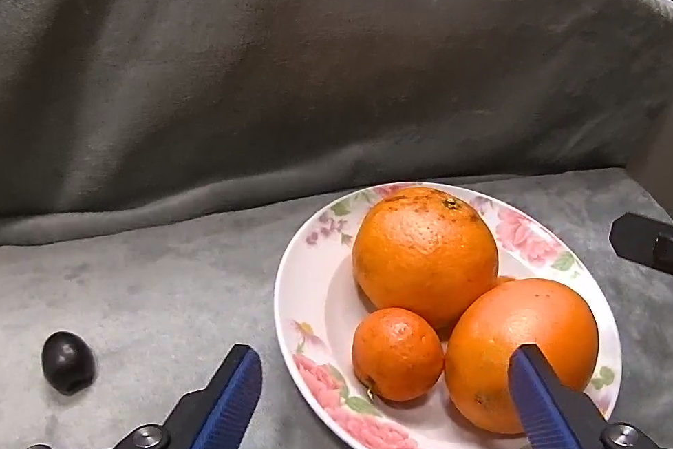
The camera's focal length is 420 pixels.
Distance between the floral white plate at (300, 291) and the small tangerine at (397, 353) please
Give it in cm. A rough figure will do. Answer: Roughly 6 centimetres
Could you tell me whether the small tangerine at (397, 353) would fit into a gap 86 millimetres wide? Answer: Yes
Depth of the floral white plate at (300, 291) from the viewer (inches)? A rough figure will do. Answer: Roughly 8 inches
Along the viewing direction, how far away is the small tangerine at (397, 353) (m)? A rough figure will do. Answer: Roughly 0.16 metres
